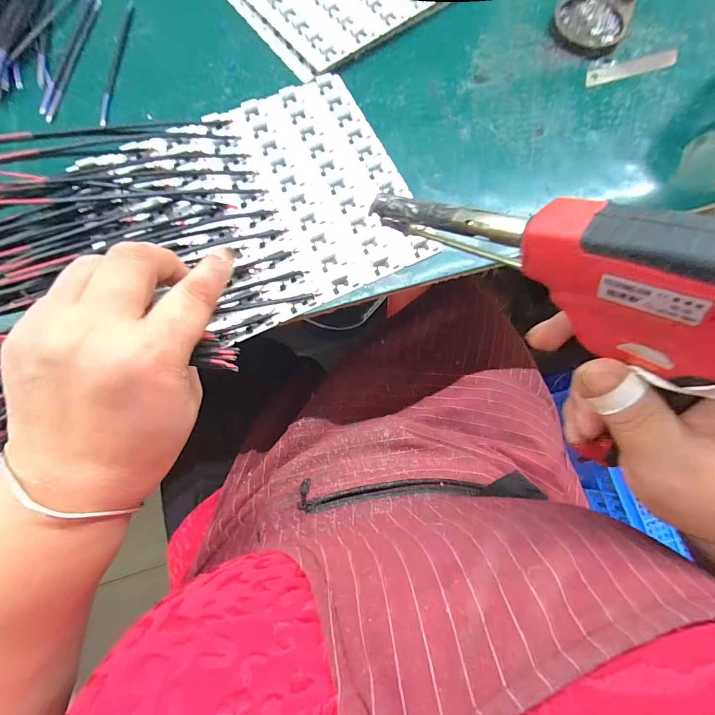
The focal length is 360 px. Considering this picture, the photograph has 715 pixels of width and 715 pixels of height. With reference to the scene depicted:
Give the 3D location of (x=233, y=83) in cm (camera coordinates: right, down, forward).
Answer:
(-11.2, -25.0, 33.6)

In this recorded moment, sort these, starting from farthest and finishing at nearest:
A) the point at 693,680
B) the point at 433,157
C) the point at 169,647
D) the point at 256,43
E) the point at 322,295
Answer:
the point at 256,43 → the point at 433,157 → the point at 322,295 → the point at 169,647 → the point at 693,680

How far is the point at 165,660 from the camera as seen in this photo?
0.470 ft

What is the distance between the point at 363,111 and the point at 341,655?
380mm

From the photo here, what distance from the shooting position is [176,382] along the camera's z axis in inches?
7.04

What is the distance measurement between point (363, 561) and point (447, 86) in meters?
0.390

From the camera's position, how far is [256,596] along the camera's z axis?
6.26 inches

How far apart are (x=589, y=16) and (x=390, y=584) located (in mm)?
516

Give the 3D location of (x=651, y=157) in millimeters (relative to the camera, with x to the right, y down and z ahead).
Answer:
(256, -174, 306)

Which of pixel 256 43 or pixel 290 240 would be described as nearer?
pixel 290 240

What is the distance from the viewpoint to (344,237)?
28.7 centimetres

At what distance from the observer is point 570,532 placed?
172 mm

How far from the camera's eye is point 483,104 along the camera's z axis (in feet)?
1.067

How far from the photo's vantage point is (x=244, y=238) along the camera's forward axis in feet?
0.947

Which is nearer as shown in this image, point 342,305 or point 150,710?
point 150,710

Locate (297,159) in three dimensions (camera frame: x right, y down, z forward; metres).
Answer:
(-0.050, -0.166, 0.307)

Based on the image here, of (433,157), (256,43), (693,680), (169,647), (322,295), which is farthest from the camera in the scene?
(256,43)

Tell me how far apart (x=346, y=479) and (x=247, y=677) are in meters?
0.153

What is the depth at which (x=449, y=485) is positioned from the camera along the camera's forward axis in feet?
0.837

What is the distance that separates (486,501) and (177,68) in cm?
44.9

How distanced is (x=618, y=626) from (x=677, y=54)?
0.493m

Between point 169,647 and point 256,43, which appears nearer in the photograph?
point 169,647

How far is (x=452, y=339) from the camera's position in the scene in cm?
40.0
